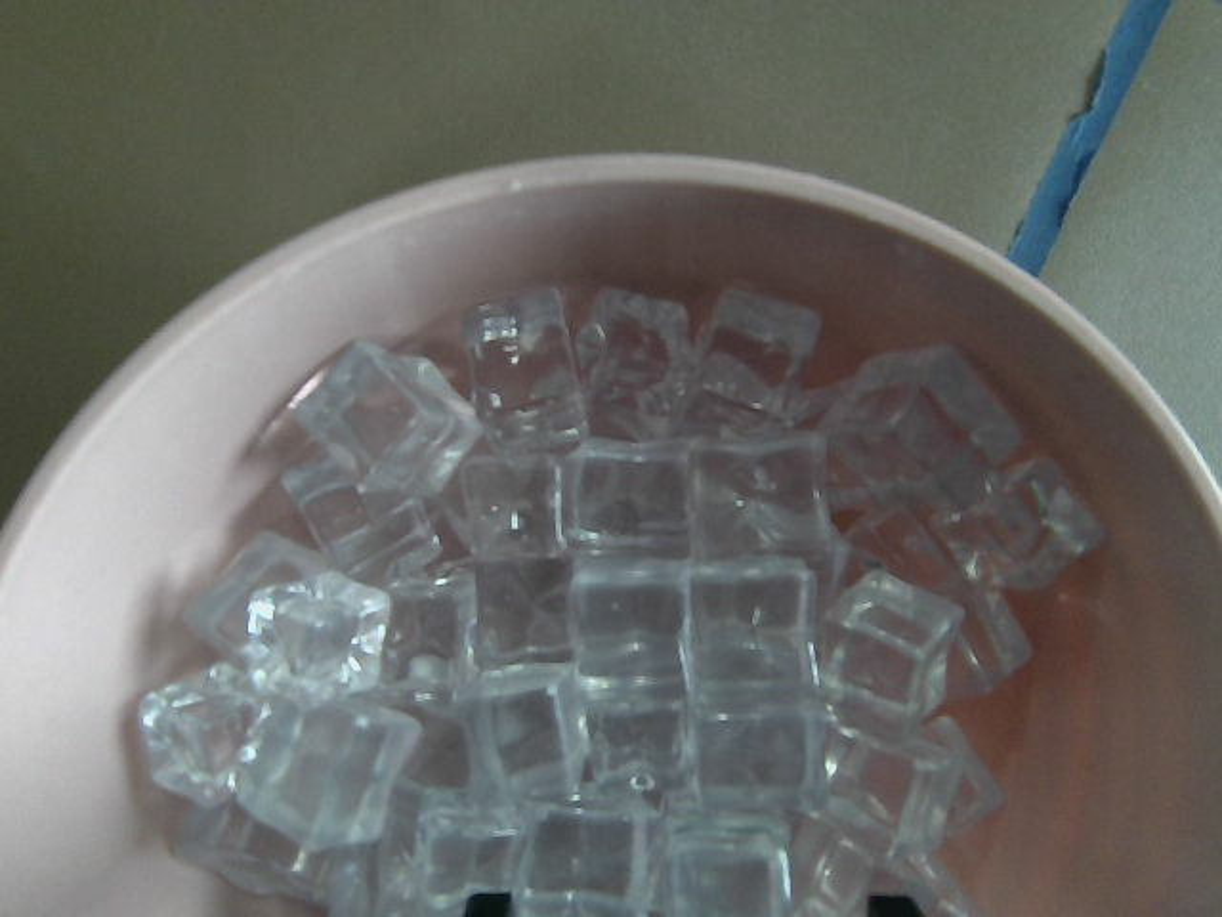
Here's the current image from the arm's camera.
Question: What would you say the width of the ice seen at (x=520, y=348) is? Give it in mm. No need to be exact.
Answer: 19

